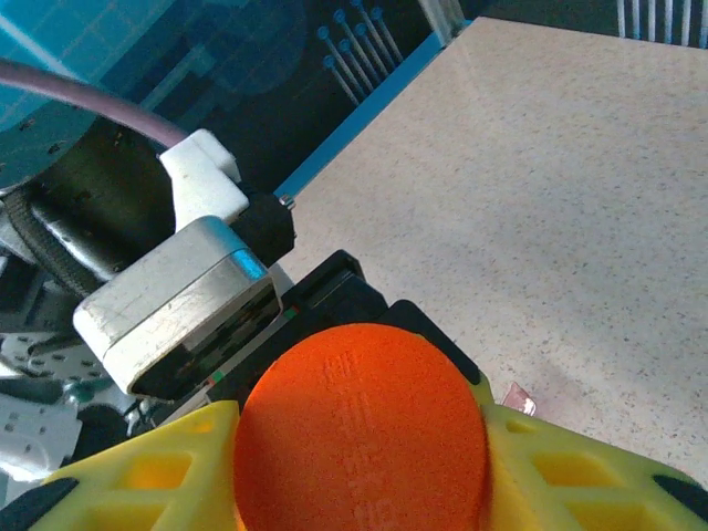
depth at the orange cap: 0.076m.
